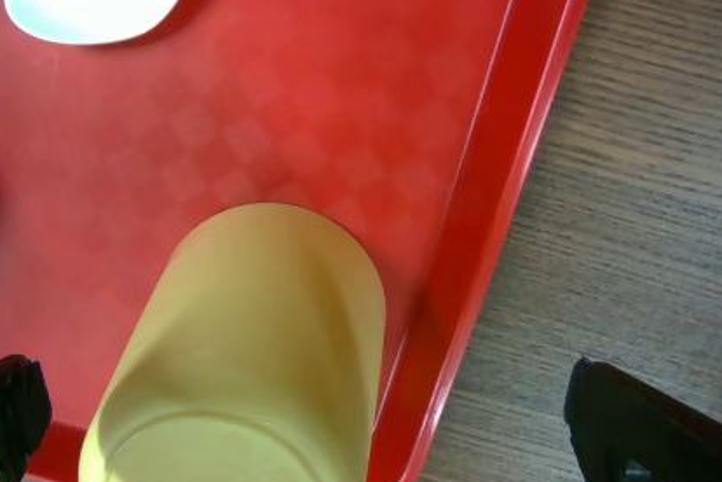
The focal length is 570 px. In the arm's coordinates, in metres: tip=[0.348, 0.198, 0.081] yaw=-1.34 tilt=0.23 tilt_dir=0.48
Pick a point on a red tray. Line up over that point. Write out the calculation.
Red tray: pixel (337, 86)
Going straight down, the gripper lands at: (314, 309)
Offset right in the image ≈ 0.003 m
Offset up in the image ≈ 0.045 m
Image right, in the arm's axes = (cos(yaw), sin(yaw)) = (cos(-1.34), sin(-1.34)) = (0.229, -0.973)
Image up, in the arm's axes = (-sin(yaw), cos(yaw)) = (0.973, 0.229)
Move = offset right × image right + offset up × image up = 0.003 × (0.229, -0.973) + 0.045 × (0.973, 0.229) = (0.044, 0.007) m
Goal = tip + move = (0.348, 0.198) + (0.044, 0.007) = (0.392, 0.205) m
Distance to move = √(0.044² + 0.007²) = 0.045 m
Lined up before the move (within 0.02 m)? 0.045 ≥ 0.02, so no
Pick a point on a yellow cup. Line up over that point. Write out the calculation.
Yellow cup: pixel (236, 413)
Going straight down, the gripper lands at: (314, 309)
Offset right in the image ≈ -0.012 m
Offset up in the image ≈ -0.006 m
Image right, in the arm's axes = (cos(yaw), sin(yaw)) = (cos(-1.34), sin(-1.34)) = (0.229, -0.973)
Image up, in the arm's axes = (-sin(yaw), cos(yaw)) = (0.973, 0.229)
Move = offset right × image right + offset up × image up = -0.012 × (0.229, -0.973) + (-0.006) × (0.973, 0.229) = (-0.009, 0.010) m
Goal = tip + move = (0.348, 0.198) + (-0.009, 0.010) = (0.339, 0.208) m
Distance to move = √((-0.009)² + 0.010²) = 0.013 m
Lined up before the move (within 0.02 m)? 0.013 < 0.02, so yes
